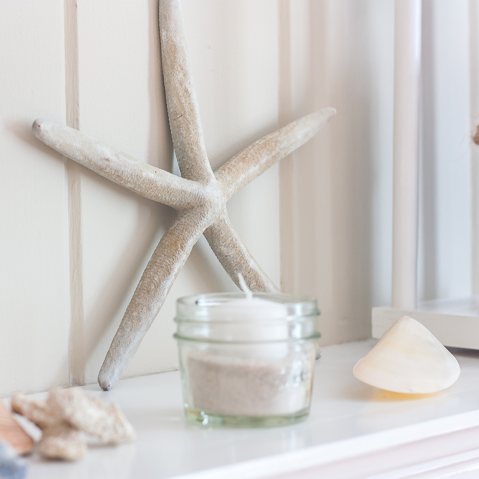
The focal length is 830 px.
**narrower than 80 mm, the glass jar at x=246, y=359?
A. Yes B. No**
A

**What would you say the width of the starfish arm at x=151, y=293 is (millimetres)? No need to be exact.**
18 mm.

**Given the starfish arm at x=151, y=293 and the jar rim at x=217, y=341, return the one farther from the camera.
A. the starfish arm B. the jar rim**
A

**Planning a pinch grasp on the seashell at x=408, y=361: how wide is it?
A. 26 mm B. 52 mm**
B

